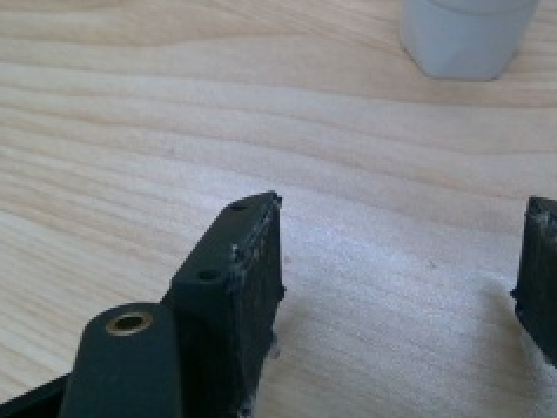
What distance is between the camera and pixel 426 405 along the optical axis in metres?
0.102

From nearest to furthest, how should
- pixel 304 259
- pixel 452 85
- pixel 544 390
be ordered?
1. pixel 544 390
2. pixel 304 259
3. pixel 452 85

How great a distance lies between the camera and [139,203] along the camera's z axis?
0.137 m

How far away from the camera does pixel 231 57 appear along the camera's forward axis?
0.159m

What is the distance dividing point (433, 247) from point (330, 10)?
0.292 feet

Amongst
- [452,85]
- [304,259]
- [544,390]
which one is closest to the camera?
[544,390]

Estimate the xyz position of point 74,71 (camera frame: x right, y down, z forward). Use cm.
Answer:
(-6.0, -4.1, 16.5)

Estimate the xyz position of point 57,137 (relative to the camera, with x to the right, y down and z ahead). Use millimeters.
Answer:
(-60, -20, 152)

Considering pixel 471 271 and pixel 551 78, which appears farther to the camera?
pixel 551 78

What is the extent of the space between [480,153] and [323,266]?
0.170 ft

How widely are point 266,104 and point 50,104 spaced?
0.063 m

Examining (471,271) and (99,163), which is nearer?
(471,271)

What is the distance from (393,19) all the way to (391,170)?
0.058 m

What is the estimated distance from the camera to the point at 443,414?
10.0cm

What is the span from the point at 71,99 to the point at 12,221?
40mm

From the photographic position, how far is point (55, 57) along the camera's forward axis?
0.169 m

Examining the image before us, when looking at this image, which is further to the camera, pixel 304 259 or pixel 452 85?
pixel 452 85

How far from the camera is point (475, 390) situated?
0.101 meters

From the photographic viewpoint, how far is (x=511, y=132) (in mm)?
131

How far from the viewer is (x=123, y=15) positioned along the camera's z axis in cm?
17.5

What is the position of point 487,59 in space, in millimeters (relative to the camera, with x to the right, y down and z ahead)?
(57, -41, 133)

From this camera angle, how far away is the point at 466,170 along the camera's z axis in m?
0.127

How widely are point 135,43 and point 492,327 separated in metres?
0.134
